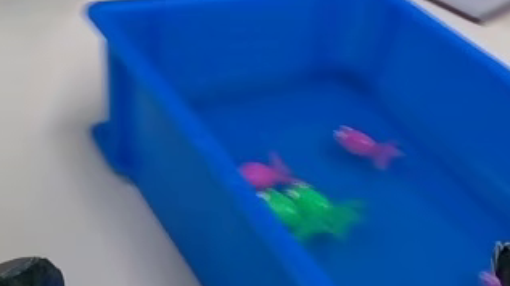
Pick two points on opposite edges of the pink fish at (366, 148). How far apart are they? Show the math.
Physical span ≈ 3.5 cm
Endpoints: (335, 138), (393, 157)
Span in pixels = √((393 - 335)² + (157 - 138)²) = 61 px
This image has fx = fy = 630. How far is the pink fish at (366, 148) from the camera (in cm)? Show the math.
Depth = focal length · physical span / span in pixels = 630 · 3.5 / 61 = 36.1 cm
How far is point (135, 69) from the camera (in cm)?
26.9
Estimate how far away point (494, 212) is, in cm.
34.0
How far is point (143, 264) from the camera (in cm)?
29.6
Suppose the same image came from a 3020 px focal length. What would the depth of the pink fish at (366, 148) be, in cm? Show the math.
Depth = focal length · physical span / span in pixels = 3020 · 3.5 / 61 = 173.3 cm
